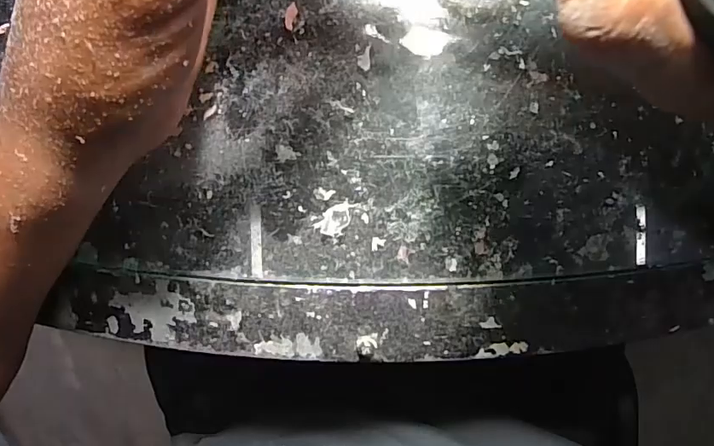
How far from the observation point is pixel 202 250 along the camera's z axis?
20.8cm

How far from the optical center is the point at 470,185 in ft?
0.66

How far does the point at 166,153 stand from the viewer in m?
0.20

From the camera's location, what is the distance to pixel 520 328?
0.21m

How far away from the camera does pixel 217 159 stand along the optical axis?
203 millimetres
